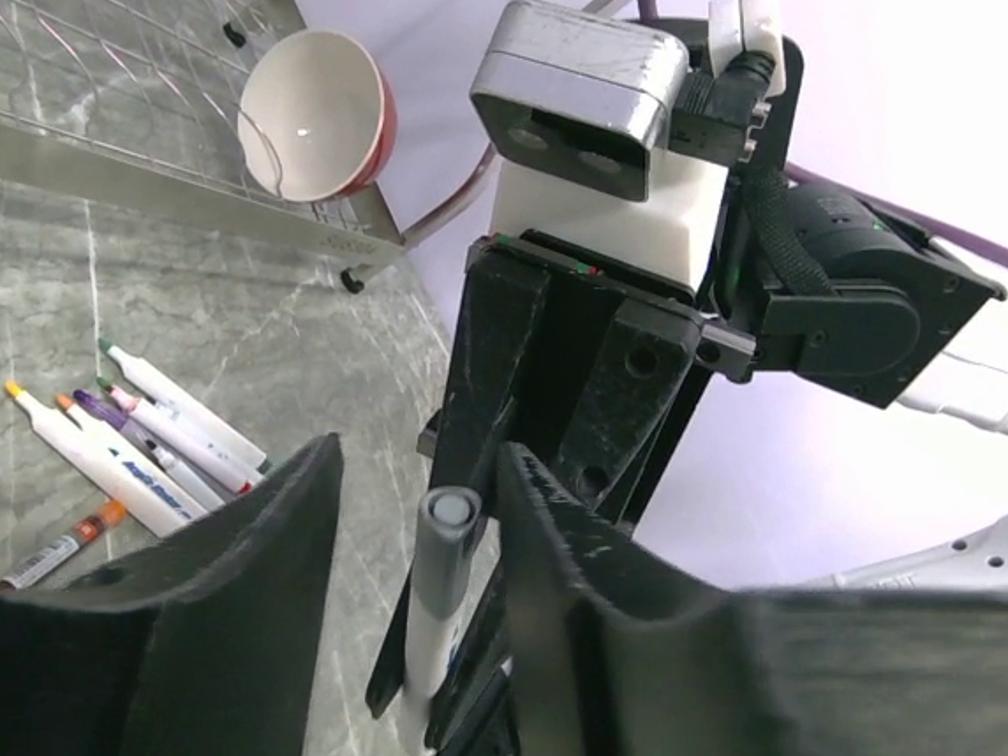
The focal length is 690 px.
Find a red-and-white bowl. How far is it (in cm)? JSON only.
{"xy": [318, 122], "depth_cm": 49.8}
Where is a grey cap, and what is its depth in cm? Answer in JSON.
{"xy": [446, 554], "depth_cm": 13.1}
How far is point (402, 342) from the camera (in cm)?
62.3
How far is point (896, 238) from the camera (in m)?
0.236
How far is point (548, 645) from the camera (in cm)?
6.7
